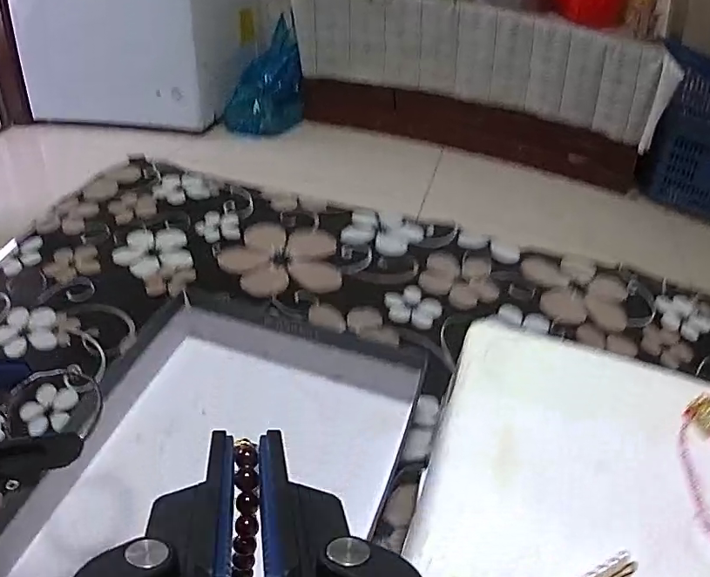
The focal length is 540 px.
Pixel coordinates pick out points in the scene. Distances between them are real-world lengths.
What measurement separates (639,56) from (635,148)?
0.979 ft

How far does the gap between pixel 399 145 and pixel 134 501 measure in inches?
61.21

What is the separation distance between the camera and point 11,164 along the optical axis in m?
1.542

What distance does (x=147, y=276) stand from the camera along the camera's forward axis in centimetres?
41.0

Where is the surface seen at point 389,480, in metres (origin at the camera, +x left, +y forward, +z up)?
(-0.022, 0.279, -0.103)

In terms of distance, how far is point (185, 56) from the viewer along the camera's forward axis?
1.500 meters

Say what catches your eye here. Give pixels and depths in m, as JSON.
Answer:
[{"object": "tray", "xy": [293, 385], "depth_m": 0.332}]

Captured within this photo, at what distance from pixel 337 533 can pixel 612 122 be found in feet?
5.430

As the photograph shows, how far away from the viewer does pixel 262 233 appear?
46.8cm

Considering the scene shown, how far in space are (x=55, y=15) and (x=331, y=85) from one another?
39.06 inches

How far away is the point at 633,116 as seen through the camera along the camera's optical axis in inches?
54.76

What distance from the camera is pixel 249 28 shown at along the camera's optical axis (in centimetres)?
178.1

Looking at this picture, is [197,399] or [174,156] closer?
[197,399]

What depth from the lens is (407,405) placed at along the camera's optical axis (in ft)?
1.072

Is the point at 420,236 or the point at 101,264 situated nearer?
the point at 101,264

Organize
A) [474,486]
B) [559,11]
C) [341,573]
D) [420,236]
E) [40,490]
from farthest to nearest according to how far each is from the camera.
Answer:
[559,11] → [420,236] → [40,490] → [474,486] → [341,573]

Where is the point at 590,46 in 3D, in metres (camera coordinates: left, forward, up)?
(-0.700, 1.316, 0.678)

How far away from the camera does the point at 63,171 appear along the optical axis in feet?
4.864
